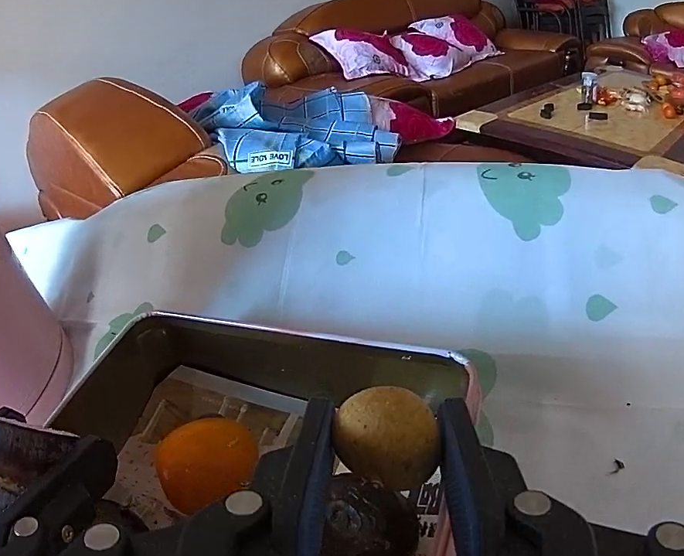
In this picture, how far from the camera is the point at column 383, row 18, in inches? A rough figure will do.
99
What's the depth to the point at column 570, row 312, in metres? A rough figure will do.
0.19
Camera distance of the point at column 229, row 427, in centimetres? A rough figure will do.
17
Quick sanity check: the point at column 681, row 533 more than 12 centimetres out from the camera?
no
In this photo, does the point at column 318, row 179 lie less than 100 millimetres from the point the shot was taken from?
no
